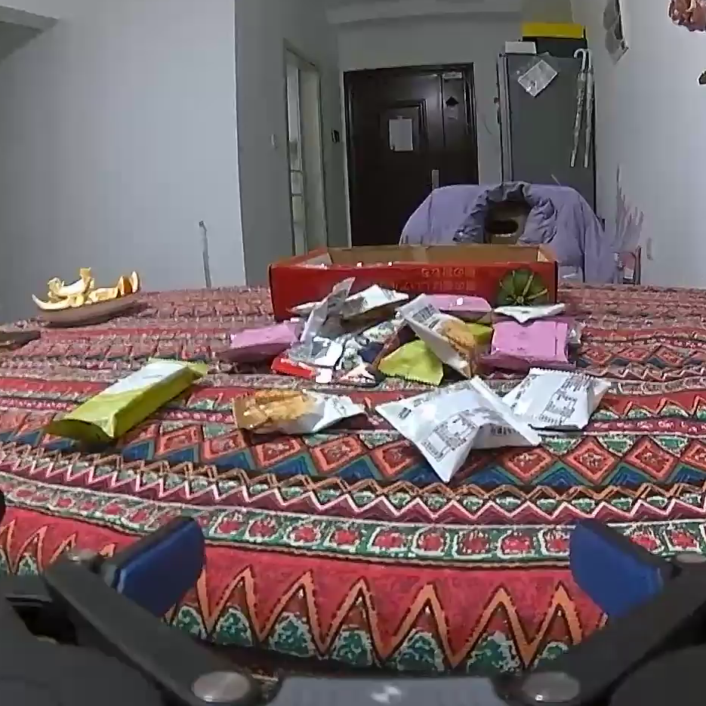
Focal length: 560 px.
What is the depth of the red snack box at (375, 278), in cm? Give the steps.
True span: about 32.3 cm
Edge pixels: (269, 285), (556, 268)
Span in the image = sqrt((556 - 269)^2 + (285 - 268)^2) = 288 px
Depth = focal length * true span / span in the image = 560 * 32.3 / 288 = 62.8 cm
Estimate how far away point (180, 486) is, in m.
0.284
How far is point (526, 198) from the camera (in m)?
1.399
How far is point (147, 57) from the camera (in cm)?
267.5
